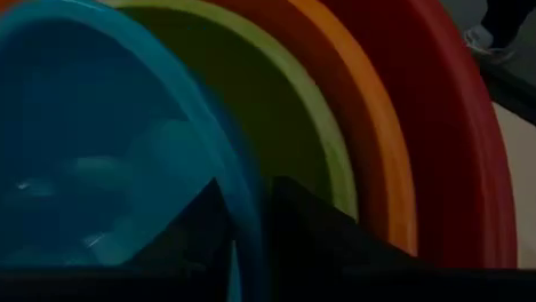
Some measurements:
To get to the orange bowl at column 338, row 47, what vertical direction in the photo does the blue bowl at column 88, row 137 need to move in? -> up
Which side of the blue bowl at column 88, row 137 is the orange bowl at column 338, row 47 on in the image, left or right? -> right
Will moving the gripper forward by 60 mm overshoot the orange bowl at column 338, row 47 at the fingertips? Answer yes or no. -> Yes
Does 60 mm of forward motion undershoot the blue bowl at column 88, row 137, in terms of where the gripper's fingertips end up? Answer yes or no. -> No
